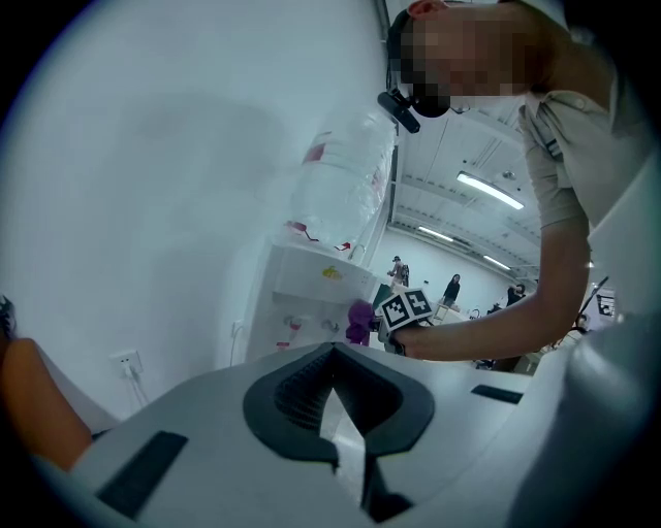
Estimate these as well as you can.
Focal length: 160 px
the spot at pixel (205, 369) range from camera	0.479 m
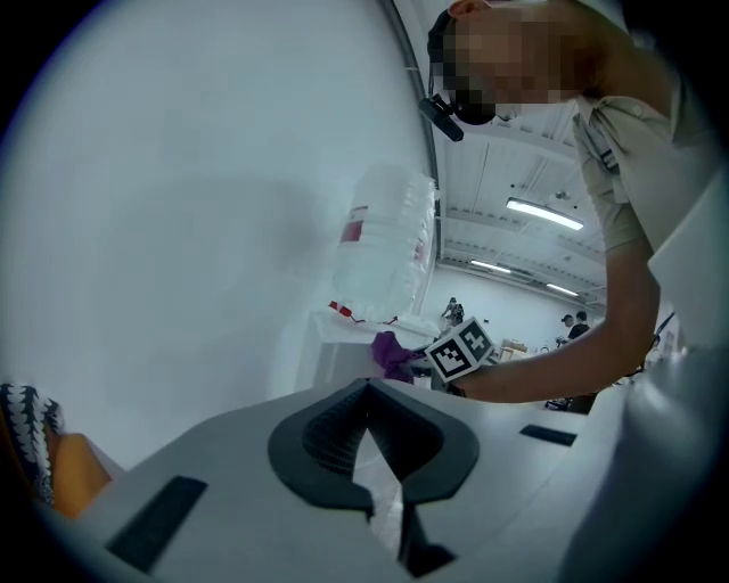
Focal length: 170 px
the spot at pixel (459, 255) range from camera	4.692 m
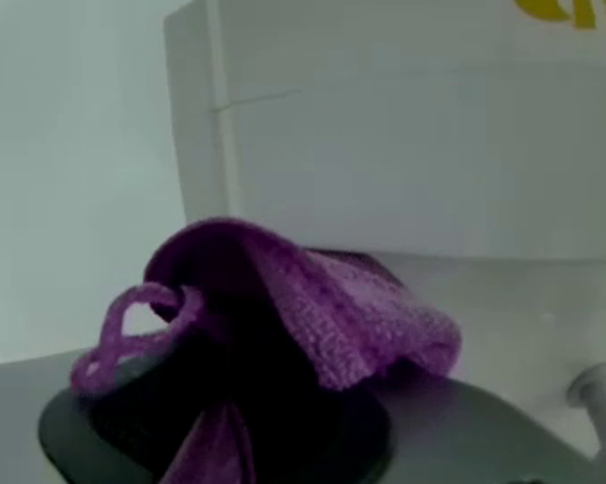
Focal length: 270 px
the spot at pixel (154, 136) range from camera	0.304 m
